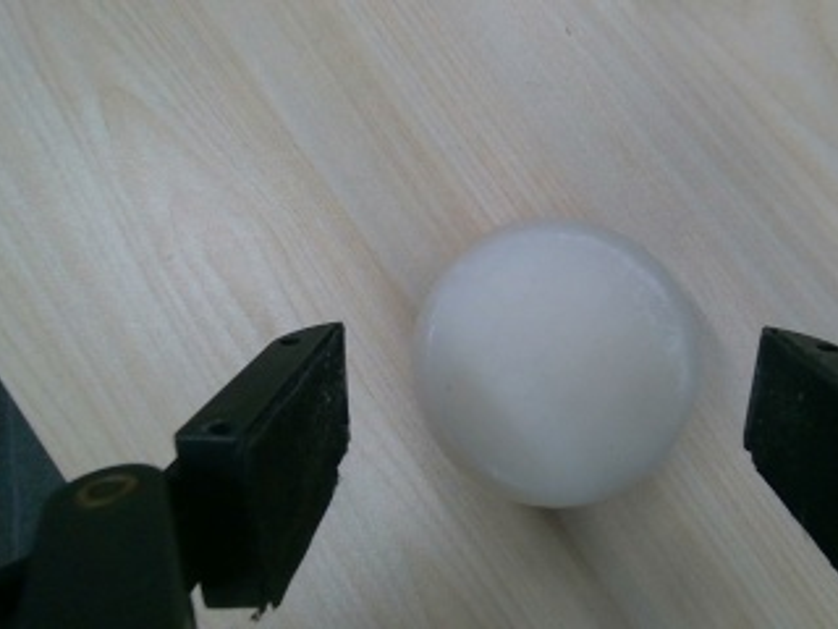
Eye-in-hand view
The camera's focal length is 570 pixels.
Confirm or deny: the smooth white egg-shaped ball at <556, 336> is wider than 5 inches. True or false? False
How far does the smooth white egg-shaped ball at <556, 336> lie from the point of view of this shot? Somewhere near 4.8 inches.
